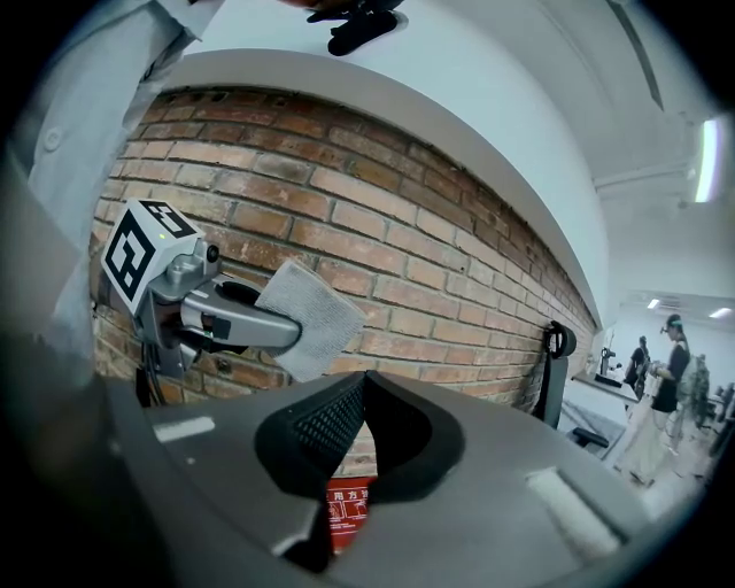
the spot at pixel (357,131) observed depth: 31.6 cm
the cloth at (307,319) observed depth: 15.6 cm
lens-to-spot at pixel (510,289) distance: 49.5 cm
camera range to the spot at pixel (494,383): 51.4 cm
